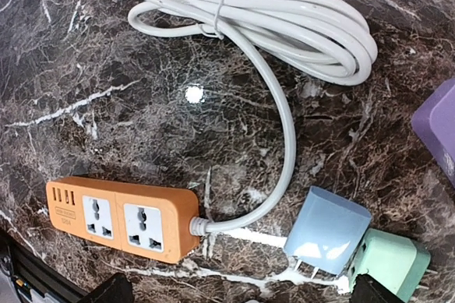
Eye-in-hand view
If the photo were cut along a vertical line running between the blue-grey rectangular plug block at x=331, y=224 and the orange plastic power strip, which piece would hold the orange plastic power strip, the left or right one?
Left
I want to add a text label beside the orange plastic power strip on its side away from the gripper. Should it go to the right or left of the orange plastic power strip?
Left
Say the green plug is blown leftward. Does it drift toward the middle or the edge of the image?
The middle
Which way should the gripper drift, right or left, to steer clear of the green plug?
Left
